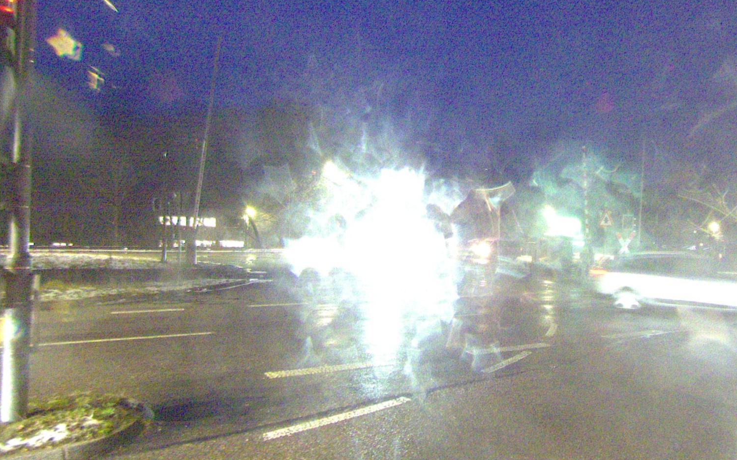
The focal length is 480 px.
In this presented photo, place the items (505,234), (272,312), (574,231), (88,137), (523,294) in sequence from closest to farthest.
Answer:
(272,312) < (523,294) < (574,231) < (88,137) < (505,234)

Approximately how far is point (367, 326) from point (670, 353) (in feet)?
25.0

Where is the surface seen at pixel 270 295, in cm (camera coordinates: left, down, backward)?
(272, 174, -1357)

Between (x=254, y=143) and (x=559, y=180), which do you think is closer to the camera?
(x=559, y=180)

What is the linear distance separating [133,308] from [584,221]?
18.2m

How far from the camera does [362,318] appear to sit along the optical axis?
9.90 meters

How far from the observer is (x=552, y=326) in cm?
899

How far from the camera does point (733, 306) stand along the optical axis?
10.5 m

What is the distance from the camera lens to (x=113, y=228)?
150ft

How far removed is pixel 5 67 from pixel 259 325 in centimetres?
618

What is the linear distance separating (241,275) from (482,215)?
181ft

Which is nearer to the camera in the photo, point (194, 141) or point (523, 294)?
point (523, 294)

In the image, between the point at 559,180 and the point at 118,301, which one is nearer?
the point at 118,301

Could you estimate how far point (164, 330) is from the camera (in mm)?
8271

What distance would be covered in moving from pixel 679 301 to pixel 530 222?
1324 inches

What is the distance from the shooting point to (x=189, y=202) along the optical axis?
25851mm

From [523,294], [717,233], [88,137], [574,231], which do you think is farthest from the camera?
[88,137]

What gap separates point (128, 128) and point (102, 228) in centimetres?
1130

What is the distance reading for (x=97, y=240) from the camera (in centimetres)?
4560

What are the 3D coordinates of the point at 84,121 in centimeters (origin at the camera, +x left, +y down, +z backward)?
(2448, -900, -4353)

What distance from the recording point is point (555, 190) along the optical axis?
21658mm

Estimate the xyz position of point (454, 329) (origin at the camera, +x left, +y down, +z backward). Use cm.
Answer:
(-156, 173, -863)

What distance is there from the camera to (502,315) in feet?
34.4
